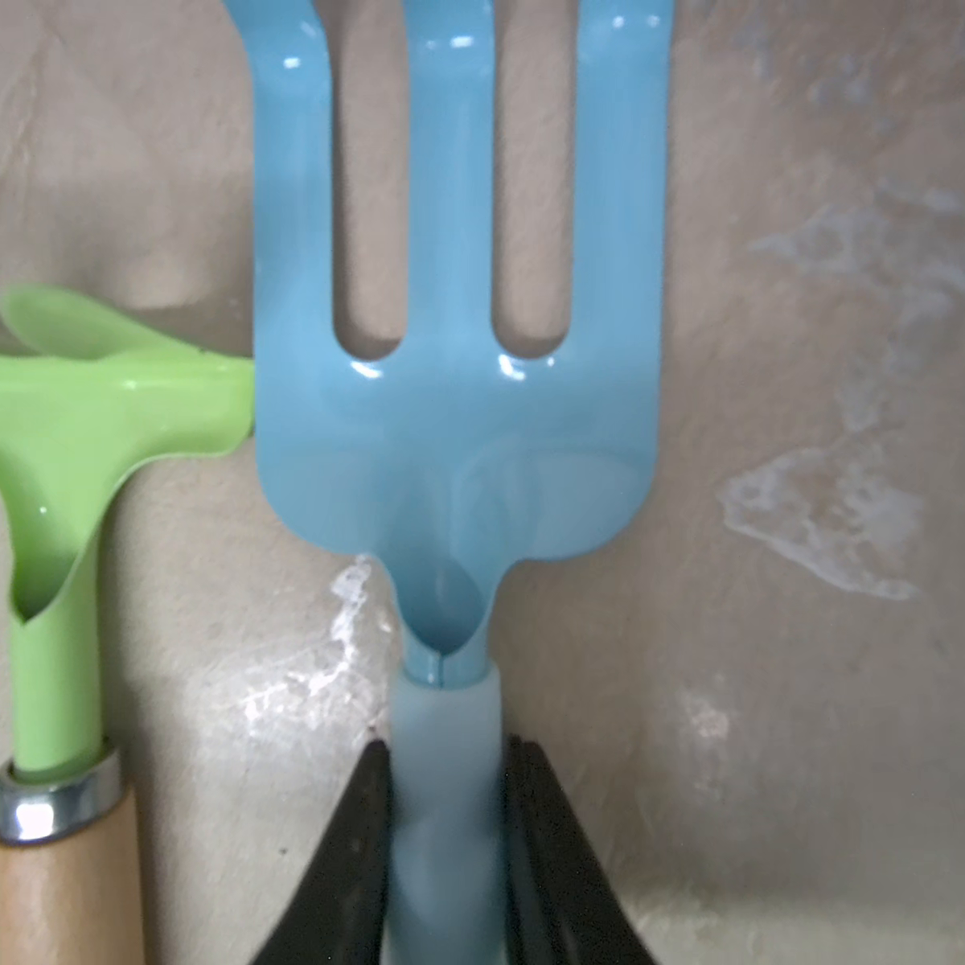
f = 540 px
**Question:** State the up/down offset of the light blue hand rake from the gripper's pointing line in the tool frame.
**Answer:** 0.054 m up.

**Question:** How close are the fingertips to the pale handle, distance-wise?
**Answer:** Roughly 0.015 m.

**Question:** Robot self-check: advance 0.009 m in gripper direction; still short of the light blue hand rake? Write 1 for yes and 0 for no.
**Answer:** 1

